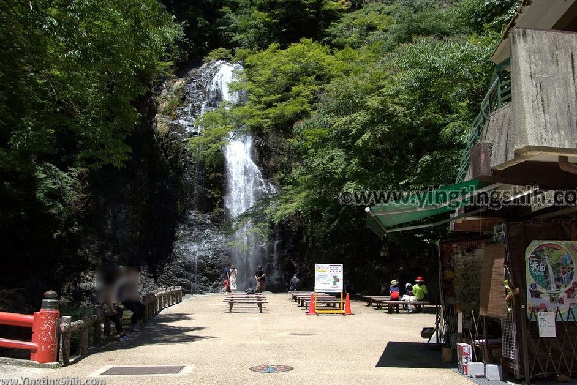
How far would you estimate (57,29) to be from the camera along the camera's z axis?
12.5 metres

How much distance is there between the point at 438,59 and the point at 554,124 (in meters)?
12.2

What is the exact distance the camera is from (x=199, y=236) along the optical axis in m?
30.8

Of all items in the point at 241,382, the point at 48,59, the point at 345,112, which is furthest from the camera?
the point at 345,112

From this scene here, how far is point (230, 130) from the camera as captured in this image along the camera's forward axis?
92.8ft

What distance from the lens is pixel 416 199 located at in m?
9.04

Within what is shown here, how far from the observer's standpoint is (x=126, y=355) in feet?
32.4

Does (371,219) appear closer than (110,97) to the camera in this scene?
Yes

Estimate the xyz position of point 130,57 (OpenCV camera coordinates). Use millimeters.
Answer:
(-4767, -4074, 14698)

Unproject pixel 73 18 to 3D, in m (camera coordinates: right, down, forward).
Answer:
(-5.72, -4.63, 12.97)

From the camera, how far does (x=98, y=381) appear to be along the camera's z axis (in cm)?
753

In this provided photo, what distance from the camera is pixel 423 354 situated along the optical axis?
32.1 feet

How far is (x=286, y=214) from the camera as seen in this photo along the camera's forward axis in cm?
2613

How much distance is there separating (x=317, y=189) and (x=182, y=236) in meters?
11.3

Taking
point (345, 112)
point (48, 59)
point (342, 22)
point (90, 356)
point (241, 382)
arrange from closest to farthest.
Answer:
point (241, 382) < point (90, 356) < point (48, 59) < point (345, 112) < point (342, 22)

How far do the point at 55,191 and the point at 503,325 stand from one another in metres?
21.6

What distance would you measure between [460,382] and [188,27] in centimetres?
3841

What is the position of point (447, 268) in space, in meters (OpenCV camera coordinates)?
(3.21, 1.53, 9.83)

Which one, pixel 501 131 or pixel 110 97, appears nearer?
pixel 501 131

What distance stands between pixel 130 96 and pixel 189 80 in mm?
21583

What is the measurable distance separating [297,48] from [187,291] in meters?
16.1

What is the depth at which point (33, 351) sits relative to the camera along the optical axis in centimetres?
872

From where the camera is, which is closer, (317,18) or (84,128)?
(84,128)
